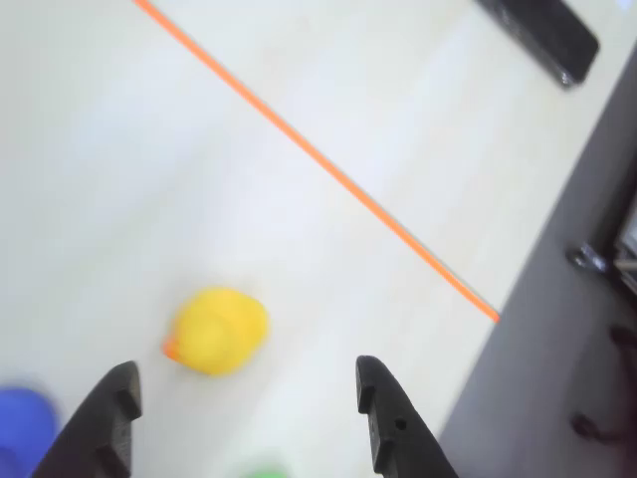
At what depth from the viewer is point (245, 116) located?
0.299m

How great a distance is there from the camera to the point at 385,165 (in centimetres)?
31.9

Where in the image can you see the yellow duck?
[217, 332]

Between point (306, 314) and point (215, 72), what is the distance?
223 millimetres

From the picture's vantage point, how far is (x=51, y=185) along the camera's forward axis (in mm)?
239

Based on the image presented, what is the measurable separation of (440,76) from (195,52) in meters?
0.242

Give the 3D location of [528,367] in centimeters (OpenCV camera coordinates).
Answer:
(70.7, 31.7, 103.2)

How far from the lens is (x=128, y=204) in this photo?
0.251 metres

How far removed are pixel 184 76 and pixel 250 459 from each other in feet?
0.981

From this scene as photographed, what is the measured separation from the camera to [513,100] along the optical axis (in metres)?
0.379

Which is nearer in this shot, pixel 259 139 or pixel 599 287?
pixel 259 139

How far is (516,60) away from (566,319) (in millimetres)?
1082

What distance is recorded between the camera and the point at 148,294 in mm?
240

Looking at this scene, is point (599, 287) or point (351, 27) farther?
point (599, 287)

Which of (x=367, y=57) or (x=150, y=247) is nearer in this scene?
(x=150, y=247)

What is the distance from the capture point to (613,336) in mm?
1196

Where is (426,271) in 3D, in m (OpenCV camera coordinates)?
(0.126, 0.009, 0.320)

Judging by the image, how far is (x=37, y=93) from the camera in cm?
25.0
